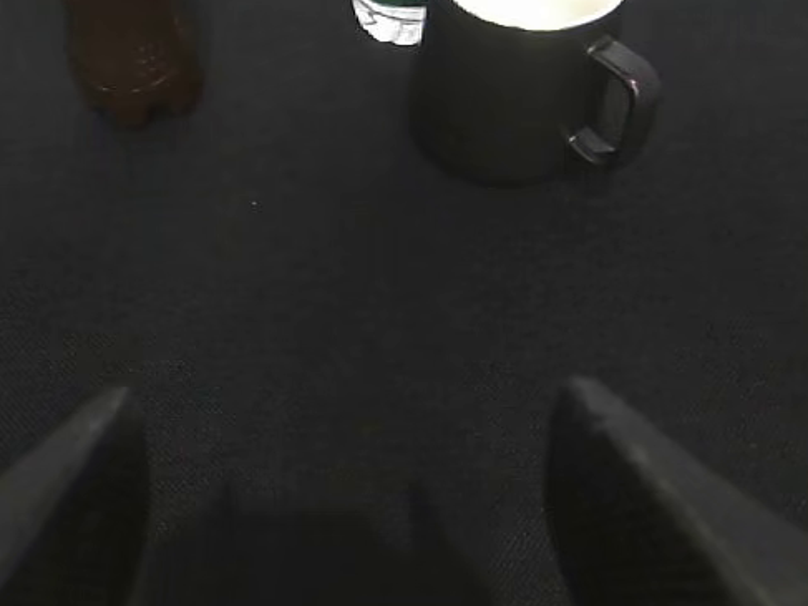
tool tip to the cola near (x=125, y=9) (cm) ... 28.6
jaw tip to the dark mug near (x=513, y=48) distance (cm) ... 25.4
